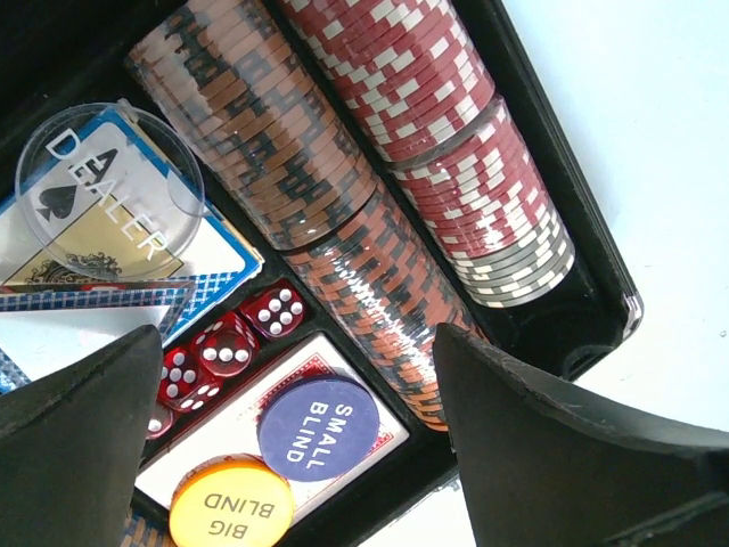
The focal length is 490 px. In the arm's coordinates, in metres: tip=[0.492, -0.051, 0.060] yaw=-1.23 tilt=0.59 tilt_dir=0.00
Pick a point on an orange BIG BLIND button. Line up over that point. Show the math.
Orange BIG BLIND button: pixel (232, 506)
Spot straight below the gripper: (283, 308)
Offset right in the image ≈ -0.021 m
Offset up in the image ≈ -0.081 m
Image right, in the arm's axes = (cos(yaw), sin(yaw)) = (cos(-1.23), sin(-1.23)) = (0.334, -0.942)
Image up, in the arm's axes = (-sin(yaw), cos(yaw)) = (0.942, 0.334)
Move = offset right × image right + offset up × image up = -0.021 × (0.334, -0.942) + (-0.081) × (0.942, 0.334) = (-0.083, -0.007) m
New position = tip + move = (0.492, -0.051) + (-0.083, -0.007) = (0.409, -0.058) m
Length of the move = √((-0.083)² + (-0.007)²) = 0.083 m
Lined up before moving (within 0.02 m)? 0.083 ≥ 0.02, so no
